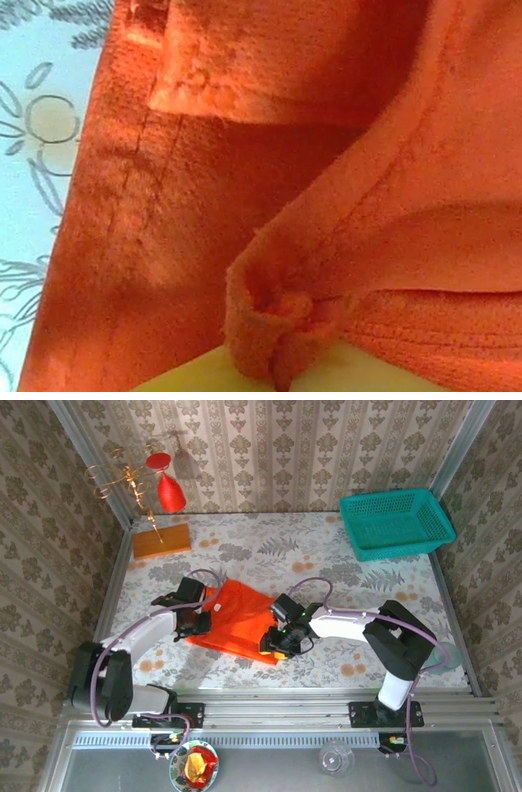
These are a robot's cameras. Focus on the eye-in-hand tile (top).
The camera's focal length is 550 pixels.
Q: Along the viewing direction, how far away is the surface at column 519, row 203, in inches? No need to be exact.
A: Around 4 in
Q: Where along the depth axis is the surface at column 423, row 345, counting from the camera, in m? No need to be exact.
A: Around 0.12 m
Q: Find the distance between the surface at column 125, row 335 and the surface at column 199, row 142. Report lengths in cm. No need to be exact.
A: Around 4 cm
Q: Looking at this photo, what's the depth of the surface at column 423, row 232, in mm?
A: Around 109 mm
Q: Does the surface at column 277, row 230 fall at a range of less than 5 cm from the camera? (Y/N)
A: N
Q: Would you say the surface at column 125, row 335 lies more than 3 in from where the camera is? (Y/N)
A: Y
